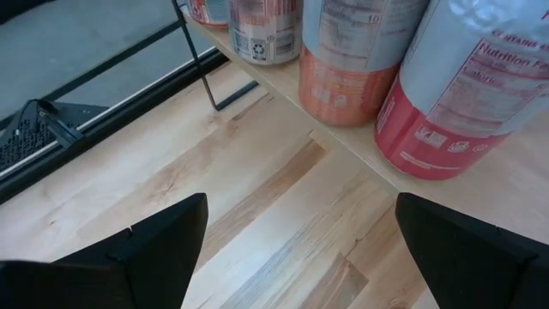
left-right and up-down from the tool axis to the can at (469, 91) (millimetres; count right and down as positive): 72, -42
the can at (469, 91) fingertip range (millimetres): 86
